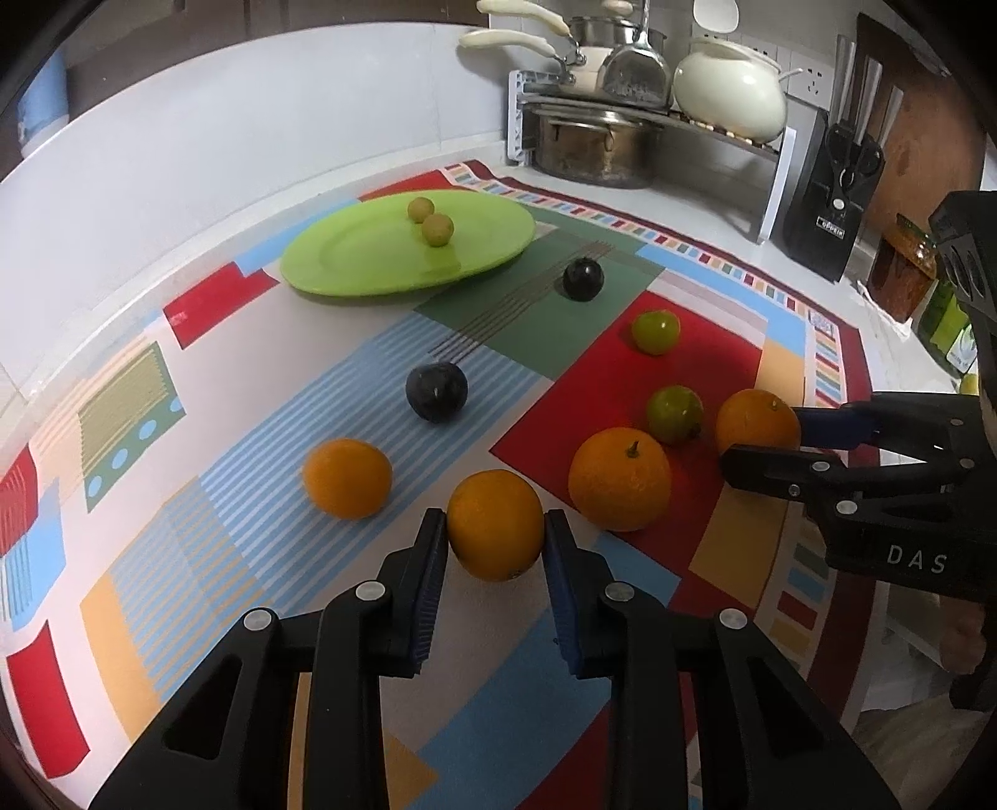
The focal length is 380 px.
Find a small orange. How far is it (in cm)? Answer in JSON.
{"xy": [621, 473], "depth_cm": 12.3}
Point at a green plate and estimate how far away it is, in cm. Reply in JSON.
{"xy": [365, 248], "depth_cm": 29.4}
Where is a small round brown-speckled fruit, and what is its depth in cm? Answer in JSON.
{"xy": [437, 226], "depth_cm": 28.0}
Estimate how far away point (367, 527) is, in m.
0.145
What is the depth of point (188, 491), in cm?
15.1
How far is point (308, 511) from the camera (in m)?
0.148
